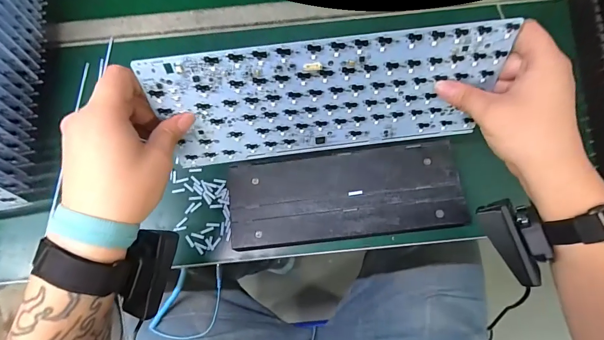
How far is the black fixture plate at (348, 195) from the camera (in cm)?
36.2
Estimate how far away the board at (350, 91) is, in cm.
31.3
